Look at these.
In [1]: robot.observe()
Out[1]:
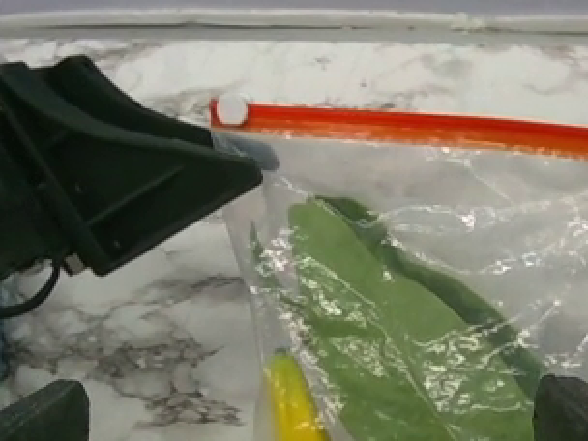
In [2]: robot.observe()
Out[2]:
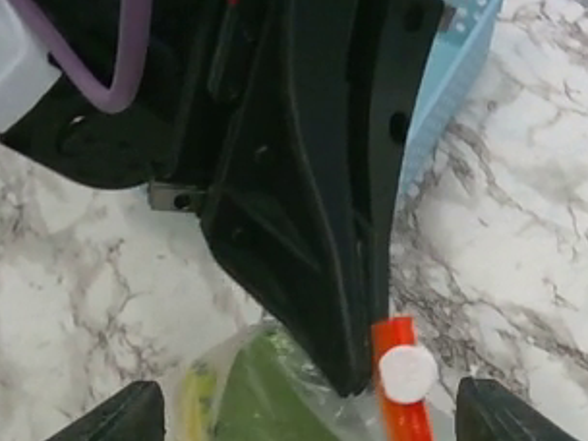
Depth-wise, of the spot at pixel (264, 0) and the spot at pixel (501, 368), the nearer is the spot at pixel (264, 0).
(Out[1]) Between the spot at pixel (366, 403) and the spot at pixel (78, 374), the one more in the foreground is the spot at pixel (366, 403).
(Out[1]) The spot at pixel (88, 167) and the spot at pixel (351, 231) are 11 cm apart.
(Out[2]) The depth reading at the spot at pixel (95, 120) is 32 cm.
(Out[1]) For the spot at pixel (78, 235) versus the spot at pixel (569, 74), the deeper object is the spot at pixel (569, 74).
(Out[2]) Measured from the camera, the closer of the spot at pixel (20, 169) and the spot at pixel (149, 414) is the spot at pixel (149, 414).
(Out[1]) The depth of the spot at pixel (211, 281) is 53 cm.
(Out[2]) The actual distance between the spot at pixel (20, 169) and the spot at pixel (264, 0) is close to 46 cm.
